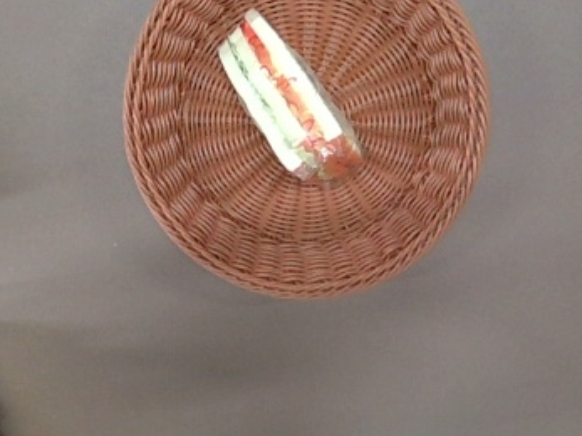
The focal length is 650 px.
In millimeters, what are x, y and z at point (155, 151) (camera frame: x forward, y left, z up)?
(553, 113, 54)

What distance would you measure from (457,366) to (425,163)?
20.9 cm

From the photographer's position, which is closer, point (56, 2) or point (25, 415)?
point (56, 2)

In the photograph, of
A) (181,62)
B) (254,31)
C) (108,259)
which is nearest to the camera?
(254,31)

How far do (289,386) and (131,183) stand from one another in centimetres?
24.9

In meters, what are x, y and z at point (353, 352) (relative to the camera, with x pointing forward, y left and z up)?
(0.631, -0.061, -0.133)

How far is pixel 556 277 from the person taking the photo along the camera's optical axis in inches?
24.08

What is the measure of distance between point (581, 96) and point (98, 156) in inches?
16.93

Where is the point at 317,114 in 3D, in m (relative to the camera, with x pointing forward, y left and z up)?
(0.464, -0.019, 0.071)

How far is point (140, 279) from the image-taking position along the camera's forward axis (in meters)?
0.618

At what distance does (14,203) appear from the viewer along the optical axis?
60.4 cm

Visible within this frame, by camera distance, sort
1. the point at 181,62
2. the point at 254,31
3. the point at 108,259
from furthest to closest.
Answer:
the point at 108,259
the point at 181,62
the point at 254,31

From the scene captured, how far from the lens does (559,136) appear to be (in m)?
0.584

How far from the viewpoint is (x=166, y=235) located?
1.997 ft

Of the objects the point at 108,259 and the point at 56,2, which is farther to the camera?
the point at 108,259

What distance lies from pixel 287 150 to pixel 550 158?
267 millimetres

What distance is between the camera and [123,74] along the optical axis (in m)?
0.579

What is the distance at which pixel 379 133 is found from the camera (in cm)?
57.0

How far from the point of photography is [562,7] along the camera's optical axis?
0.562m

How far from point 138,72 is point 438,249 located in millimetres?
305

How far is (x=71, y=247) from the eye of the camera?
2.010ft

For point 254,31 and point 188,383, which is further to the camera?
point 188,383

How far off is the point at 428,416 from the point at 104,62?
0.455 m
